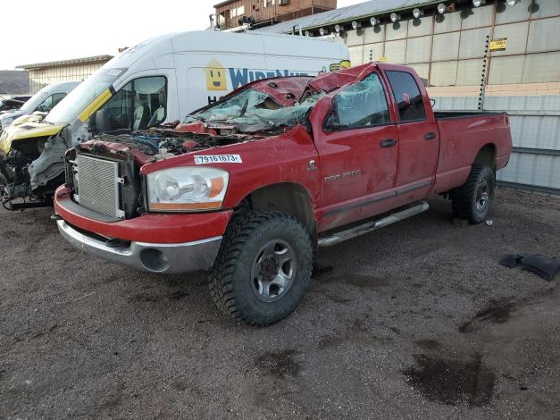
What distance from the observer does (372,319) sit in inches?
139

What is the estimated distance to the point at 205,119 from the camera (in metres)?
4.66

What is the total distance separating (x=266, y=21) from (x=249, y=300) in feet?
102

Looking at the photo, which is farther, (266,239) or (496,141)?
(496,141)

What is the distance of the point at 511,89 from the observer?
16.0m

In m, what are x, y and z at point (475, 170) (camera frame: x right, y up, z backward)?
(2.56, 0.52, -5.86)

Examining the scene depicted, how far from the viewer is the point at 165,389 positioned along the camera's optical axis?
8.80 ft

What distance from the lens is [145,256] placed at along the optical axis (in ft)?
9.72

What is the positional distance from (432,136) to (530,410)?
3.05 m

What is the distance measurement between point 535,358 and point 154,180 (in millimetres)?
2806

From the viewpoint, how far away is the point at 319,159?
11.8 feet

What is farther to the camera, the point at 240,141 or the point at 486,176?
the point at 486,176

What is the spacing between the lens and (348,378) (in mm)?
2787

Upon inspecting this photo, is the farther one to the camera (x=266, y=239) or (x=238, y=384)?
(x=266, y=239)

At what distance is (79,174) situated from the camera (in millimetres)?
3663

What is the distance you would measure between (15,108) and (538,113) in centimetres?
1993

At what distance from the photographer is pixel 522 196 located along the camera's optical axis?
8020 mm

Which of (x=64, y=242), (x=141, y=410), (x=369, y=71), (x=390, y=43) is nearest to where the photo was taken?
(x=141, y=410)

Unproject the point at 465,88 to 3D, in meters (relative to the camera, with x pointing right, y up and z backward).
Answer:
(7.12, 4.67, -17.19)

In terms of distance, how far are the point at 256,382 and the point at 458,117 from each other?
4125 millimetres

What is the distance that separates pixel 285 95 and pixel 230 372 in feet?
9.32

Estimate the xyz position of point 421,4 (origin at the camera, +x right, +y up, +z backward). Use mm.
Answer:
(5504, 7995, -17506)

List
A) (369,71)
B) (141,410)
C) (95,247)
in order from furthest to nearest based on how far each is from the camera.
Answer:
(369,71)
(95,247)
(141,410)
